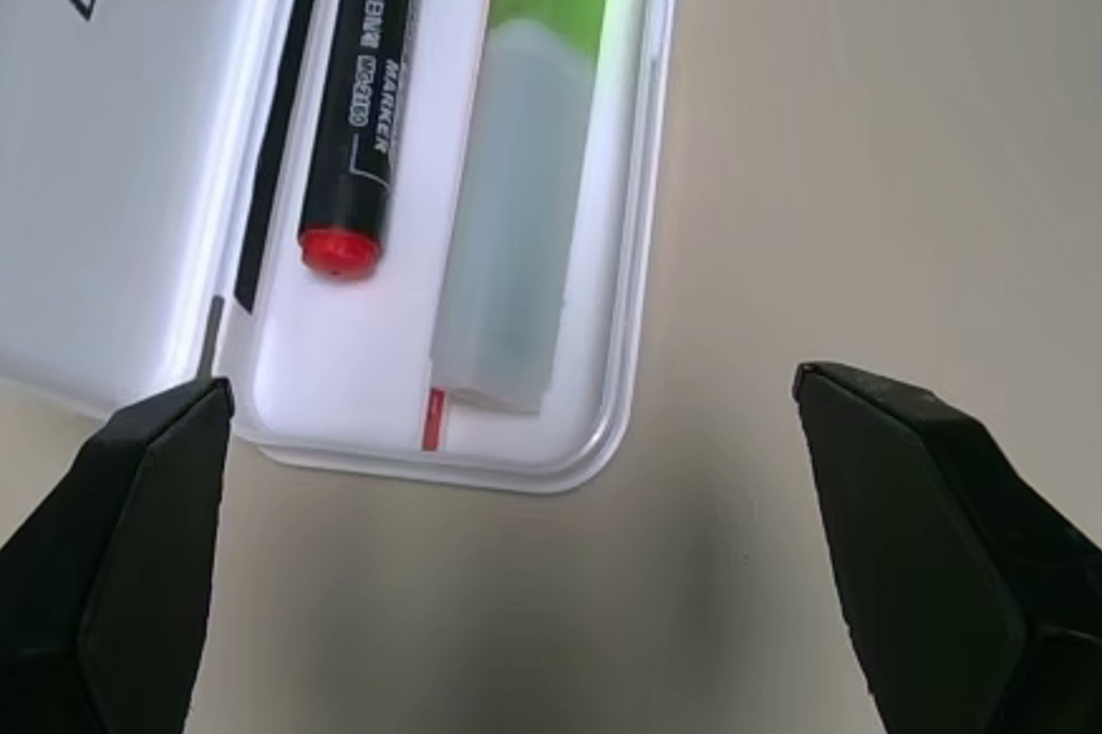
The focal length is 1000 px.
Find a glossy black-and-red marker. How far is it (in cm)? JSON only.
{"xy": [356, 132], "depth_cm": 21.6}
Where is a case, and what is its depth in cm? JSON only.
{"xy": [44, 187], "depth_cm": 18.2}
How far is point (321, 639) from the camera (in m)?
0.20
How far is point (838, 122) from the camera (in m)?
0.21
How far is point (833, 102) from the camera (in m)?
0.21
